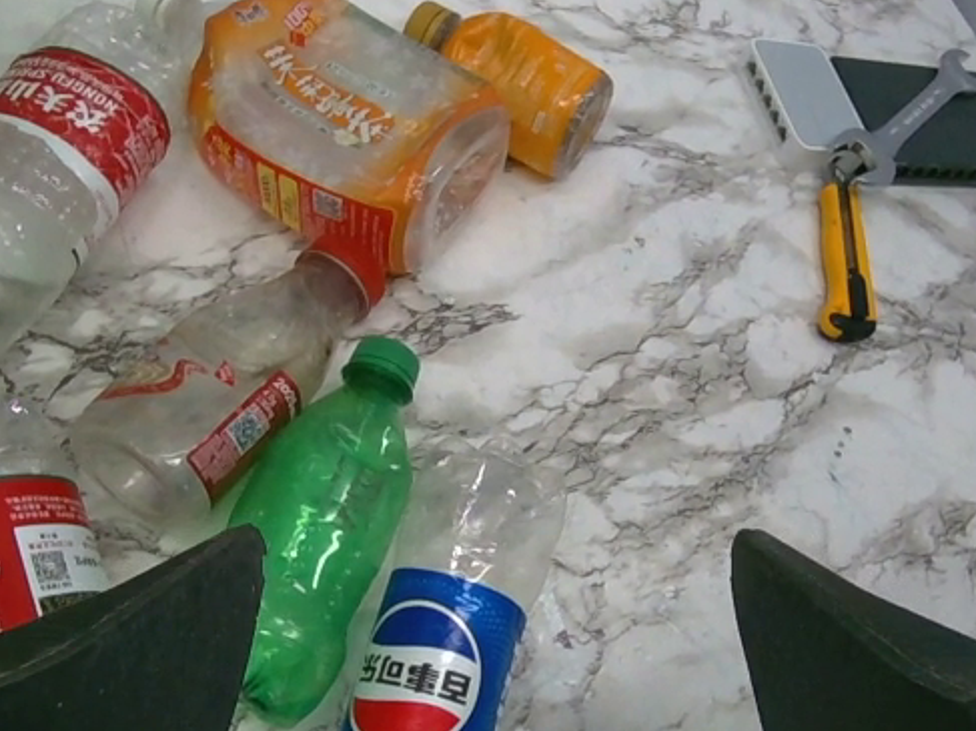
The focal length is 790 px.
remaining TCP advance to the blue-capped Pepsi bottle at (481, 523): 0.096 m
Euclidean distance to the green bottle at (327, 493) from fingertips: 0.154 m
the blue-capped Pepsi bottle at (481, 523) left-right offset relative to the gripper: 0.013 m left
